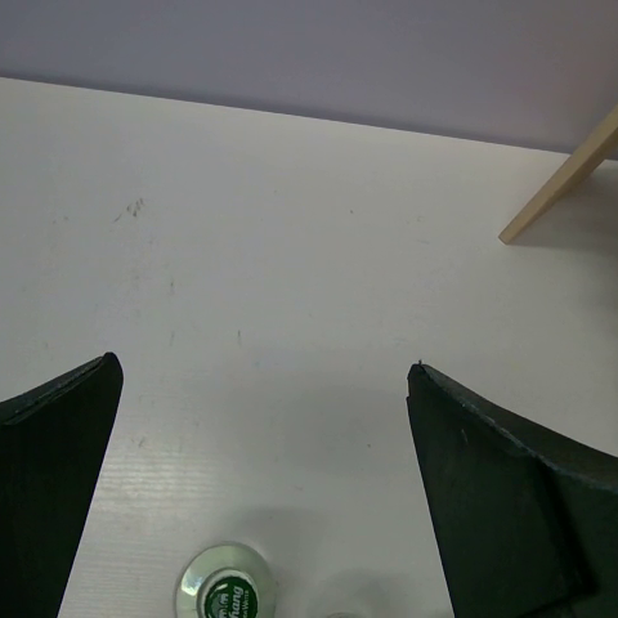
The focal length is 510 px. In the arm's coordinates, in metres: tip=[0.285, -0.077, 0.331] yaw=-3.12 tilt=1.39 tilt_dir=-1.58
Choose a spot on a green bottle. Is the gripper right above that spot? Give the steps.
Green bottle: at (228, 582)
Where the gripper would land: (212, 511)
Error right in the picture ≈ 0.005 m
Error up in the picture ≈ -0.054 m
Picture right, in the arm's axes = (cos(yaw), sin(yaw)) = (cos(-3.12), sin(-3.12)) = (-1.000, -0.022)
Picture up, in the arm's axes = (-sin(yaw), cos(yaw)) = (0.022, -1.000)
Move = error right × picture right + error up × picture up = 0.005 × (-1.000, -0.022) + (-0.054) × (0.022, -1.000) = (-0.006, 0.054) m
Target = tip + move = (0.285, -0.077) + (-0.006, 0.054) = (0.279, -0.023) m
Length of the move = √((-0.006)² + 0.054²) = 0.054 m
Lined up (within 0.02 m)? 0.054 ≥ 0.02, so no
